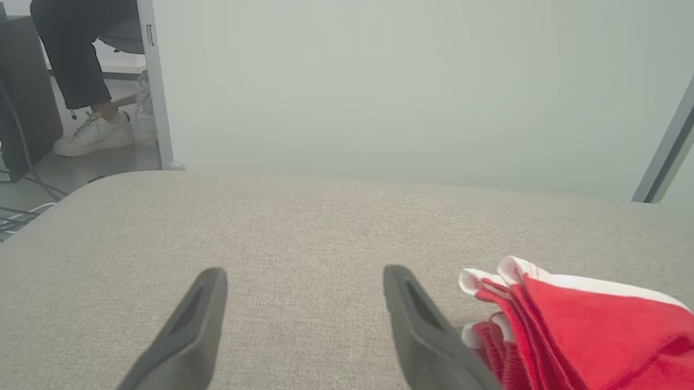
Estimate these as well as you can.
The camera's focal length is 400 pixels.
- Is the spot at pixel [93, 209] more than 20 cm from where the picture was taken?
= yep
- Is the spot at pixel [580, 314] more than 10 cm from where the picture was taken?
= yep
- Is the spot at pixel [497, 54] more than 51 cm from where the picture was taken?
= yep
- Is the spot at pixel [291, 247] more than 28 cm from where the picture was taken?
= yep
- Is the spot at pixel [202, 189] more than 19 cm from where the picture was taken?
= yep
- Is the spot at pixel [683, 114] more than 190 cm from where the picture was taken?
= nope
